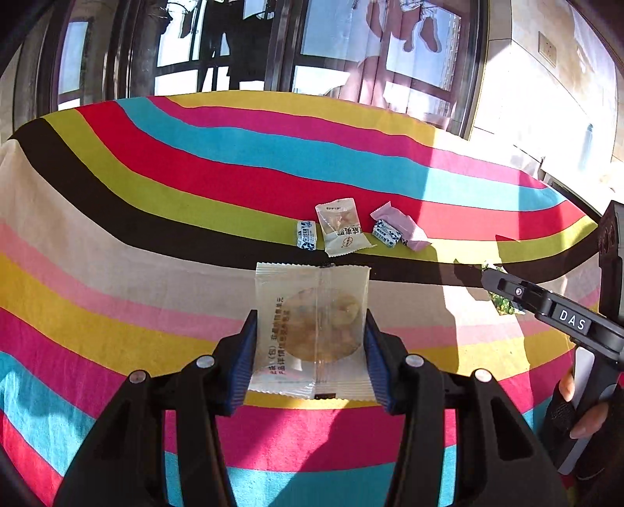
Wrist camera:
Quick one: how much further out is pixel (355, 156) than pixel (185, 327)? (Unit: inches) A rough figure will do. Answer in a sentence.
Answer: How much farther pixel (355, 156) is than pixel (185, 327) from the camera: 6 inches.
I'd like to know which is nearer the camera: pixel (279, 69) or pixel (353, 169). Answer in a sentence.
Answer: Between pixel (279, 69) and pixel (353, 169), the one more in the foreground is pixel (353, 169).
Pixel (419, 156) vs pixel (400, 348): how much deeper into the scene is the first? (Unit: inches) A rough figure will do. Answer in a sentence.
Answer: In this image, pixel (419, 156) is behind pixel (400, 348) by roughly 10 inches.
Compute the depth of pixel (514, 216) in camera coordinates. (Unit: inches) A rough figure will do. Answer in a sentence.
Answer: The distance from the camera to pixel (514, 216) comes out to 13 inches.
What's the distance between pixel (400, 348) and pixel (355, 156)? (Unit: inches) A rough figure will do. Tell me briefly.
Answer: As the crow flies, pixel (400, 348) to pixel (355, 156) is 12 inches.
